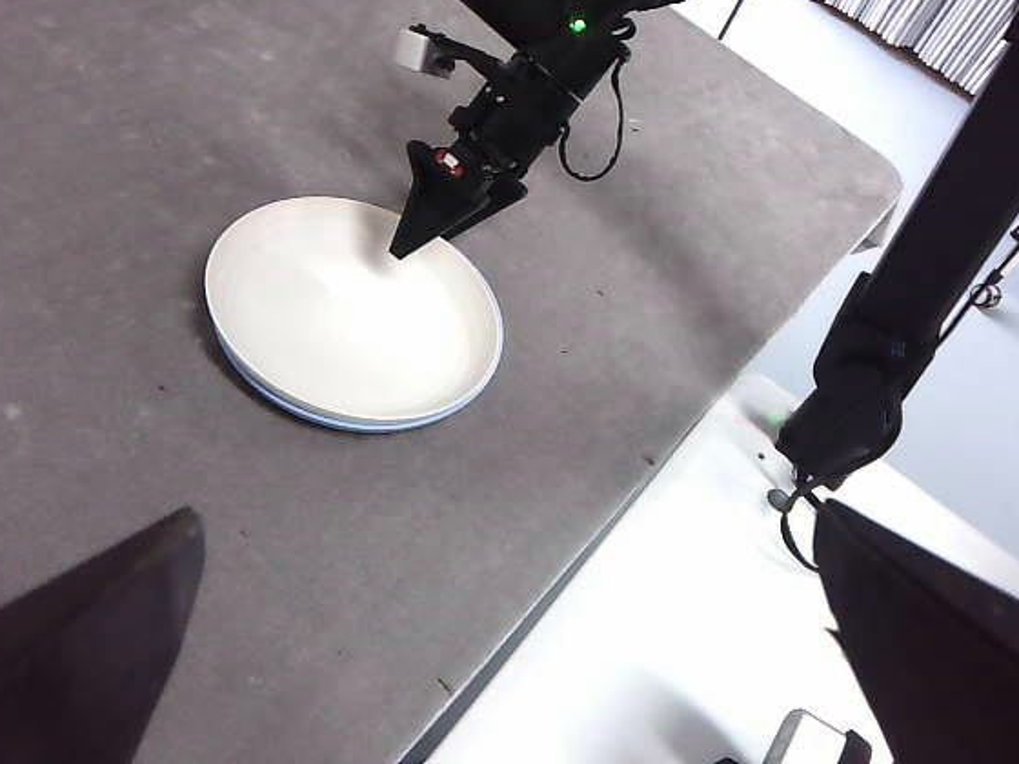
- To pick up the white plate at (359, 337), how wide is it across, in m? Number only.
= 0.204
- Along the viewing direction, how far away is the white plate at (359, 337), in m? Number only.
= 0.574
